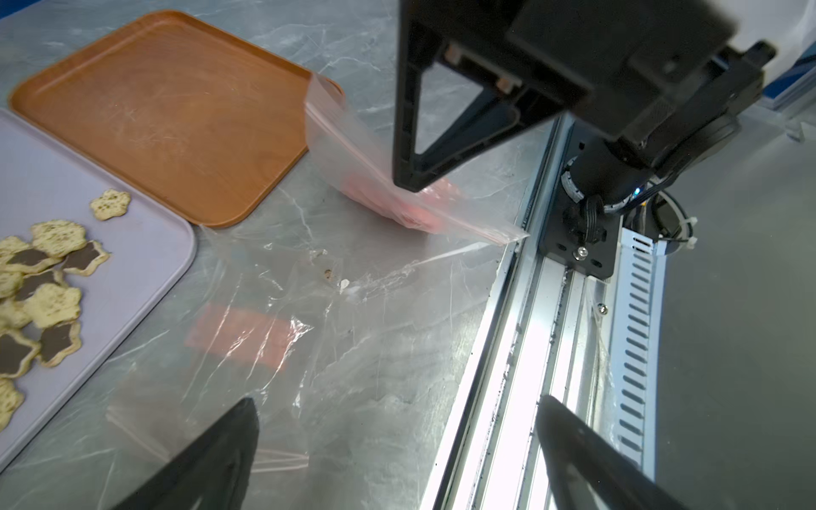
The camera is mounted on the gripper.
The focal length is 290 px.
Prompt: Is the gripper more to the left than the empty bag near (x=273, y=326) is?
1: No
2: Yes
Response: 1: No

Prompt: How far past the fingertips, in the pointing direction, is the empty bag near (x=273, y=326)?
1: 235 mm
2: 893 mm
3: 121 mm
4: 458 mm
Response: 3: 121 mm

